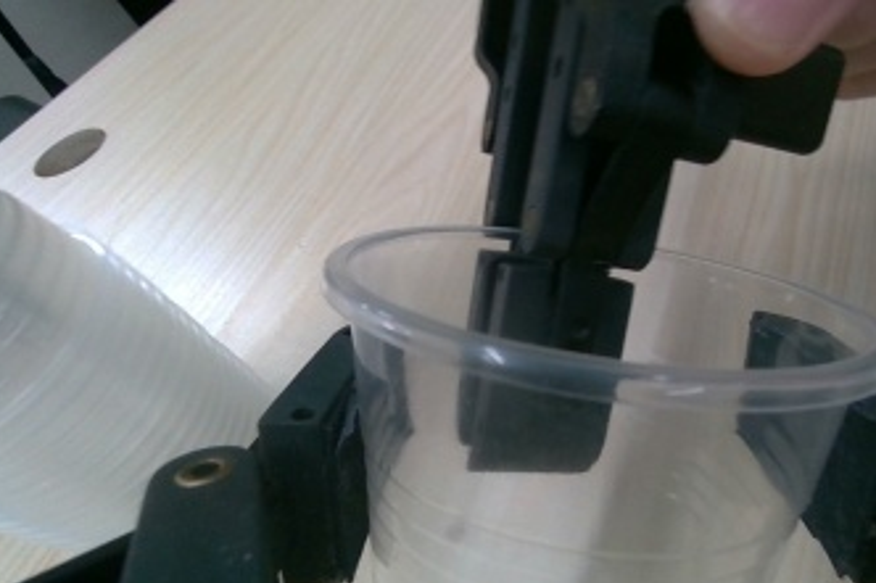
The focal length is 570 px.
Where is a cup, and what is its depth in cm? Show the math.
Position in the image: (624, 547)
Edges: (365, 429), (835, 429)
Apparent size = 835 - 365 = 470 px
Actual size ≈ 5.8 cm
Depth = focal length × actual size / apparent size = 570 × 5.8 / 470 = 7.0 cm
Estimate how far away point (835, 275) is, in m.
0.20
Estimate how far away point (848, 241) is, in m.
0.21
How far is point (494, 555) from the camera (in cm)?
6.7
